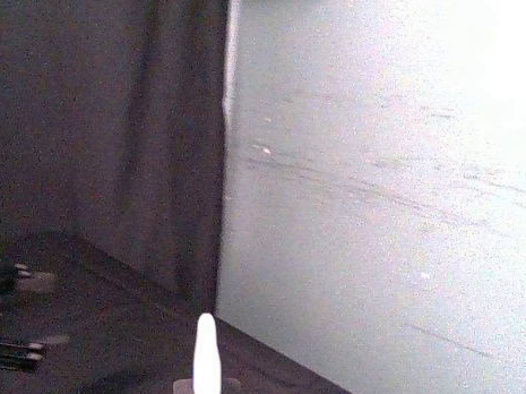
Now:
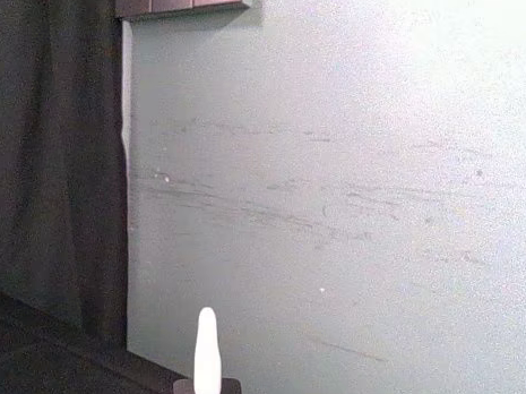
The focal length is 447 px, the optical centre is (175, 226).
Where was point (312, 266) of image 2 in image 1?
[417, 250]
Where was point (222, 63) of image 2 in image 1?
[334, 31]
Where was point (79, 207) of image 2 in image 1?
[178, 175]
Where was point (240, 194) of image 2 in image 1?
[343, 169]
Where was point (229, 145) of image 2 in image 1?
[335, 118]
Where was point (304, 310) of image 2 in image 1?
[403, 295]
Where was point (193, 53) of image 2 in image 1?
[304, 20]
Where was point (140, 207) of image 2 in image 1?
[238, 177]
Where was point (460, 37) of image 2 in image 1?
out of view
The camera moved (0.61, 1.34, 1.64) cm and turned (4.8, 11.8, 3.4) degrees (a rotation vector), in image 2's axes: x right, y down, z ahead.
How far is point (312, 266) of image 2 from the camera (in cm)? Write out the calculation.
Match in image 1: (417, 250)
Lens distortion: small
With the camera's turn undone = (417, 250) rotated by (-4.8, -11.8, -3.4) degrees = (312, 274)
Disparity in y = 274 − 266 = 8 px, too small to triangulate
Depth by eye ≈ 72.8 cm
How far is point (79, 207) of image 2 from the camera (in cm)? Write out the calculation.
Match in image 1: (178, 175)
Lens distortion: small
With the camera's turn undone = (178, 175) rotated by (-4.8, -11.8, -3.4) degrees = (83, 215)
Disparity in y = 215 − 207 = 8 px, too small to triangulate
Depth by eye ≈ 90.1 cm
